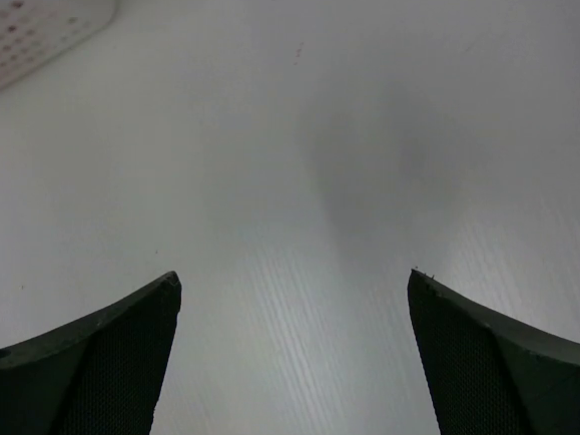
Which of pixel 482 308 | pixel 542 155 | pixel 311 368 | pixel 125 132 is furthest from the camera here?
pixel 125 132

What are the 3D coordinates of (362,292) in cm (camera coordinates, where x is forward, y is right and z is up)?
(23.5, 4.4, -4.5)

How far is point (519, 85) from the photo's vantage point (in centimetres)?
20.6

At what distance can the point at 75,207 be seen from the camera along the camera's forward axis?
293 mm

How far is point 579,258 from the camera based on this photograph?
0.201 metres

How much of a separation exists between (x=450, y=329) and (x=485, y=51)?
169mm

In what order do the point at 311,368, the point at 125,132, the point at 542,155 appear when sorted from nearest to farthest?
the point at 542,155
the point at 311,368
the point at 125,132

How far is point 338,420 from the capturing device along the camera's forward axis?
243mm

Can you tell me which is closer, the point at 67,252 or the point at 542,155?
the point at 542,155

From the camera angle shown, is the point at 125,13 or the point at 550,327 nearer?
the point at 550,327

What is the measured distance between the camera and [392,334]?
0.231 meters

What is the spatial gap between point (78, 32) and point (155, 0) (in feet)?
0.196

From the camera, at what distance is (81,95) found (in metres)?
0.287

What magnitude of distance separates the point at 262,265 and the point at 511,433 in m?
0.186

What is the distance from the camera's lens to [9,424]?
62mm

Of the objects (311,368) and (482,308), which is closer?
(482,308)

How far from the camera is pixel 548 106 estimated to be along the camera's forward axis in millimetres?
202

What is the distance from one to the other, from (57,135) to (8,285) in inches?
5.09

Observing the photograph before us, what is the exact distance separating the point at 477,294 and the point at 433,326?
0.112 m

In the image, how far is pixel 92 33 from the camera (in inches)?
11.10

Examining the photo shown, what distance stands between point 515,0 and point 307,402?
261 millimetres

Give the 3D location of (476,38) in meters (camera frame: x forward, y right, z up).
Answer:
(0.211, 0.101, 0.097)

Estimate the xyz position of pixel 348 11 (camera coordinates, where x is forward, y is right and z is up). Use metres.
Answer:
(0.230, 0.034, 0.120)
